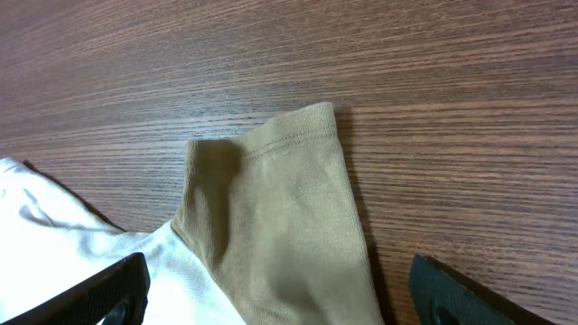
### How far do I need to slide sideways to line up with the tan sleeve? Use m.
0.009 m left

### What distance along the pointing axis separates the jaws from the white cloth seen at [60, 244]? Use m.
about 0.065 m

### The gripper needs to line up with the white cloth; what side-to-side move does that take? Use m.
0.136 m left

